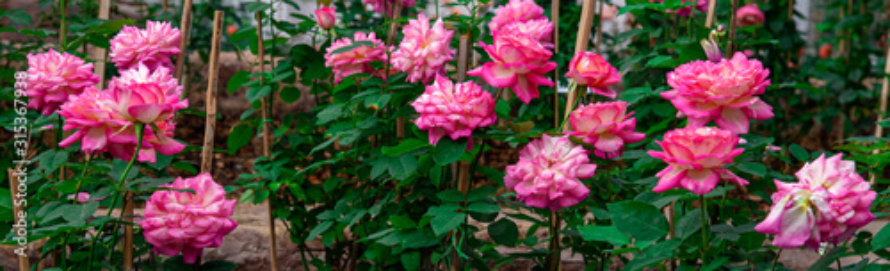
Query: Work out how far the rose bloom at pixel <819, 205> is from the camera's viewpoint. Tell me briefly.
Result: Looks like 0.800 meters.
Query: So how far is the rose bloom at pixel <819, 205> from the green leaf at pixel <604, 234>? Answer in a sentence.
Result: The distance is about 0.231 meters.
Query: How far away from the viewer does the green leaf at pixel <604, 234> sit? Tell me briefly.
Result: Somewhere near 0.949 meters.
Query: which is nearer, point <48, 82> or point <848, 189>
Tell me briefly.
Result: Point <848, 189>, by the look of it.
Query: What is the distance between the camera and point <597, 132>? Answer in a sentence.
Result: I'd estimate 0.989 meters.
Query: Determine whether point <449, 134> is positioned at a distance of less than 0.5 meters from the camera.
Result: no
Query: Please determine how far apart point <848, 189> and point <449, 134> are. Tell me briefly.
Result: Roughly 0.428 meters.
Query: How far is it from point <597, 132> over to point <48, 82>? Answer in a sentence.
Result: I get 0.721 meters.
